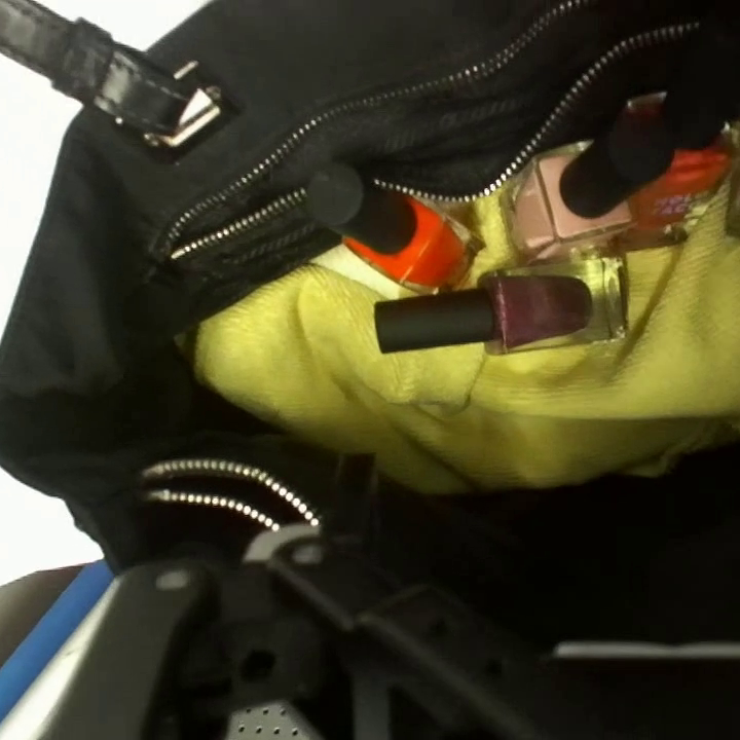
- Using clock directions with 12 straight ahead, is the looped handle at (100, 70) nearer 3 o'clock or 9 o'clock for someone in front of the camera facing it?
= 3 o'clock
- Would it be a mistake to describe the cap at (365, 212) as being to the right of the looped handle at (100, 70) in this photo?
= no
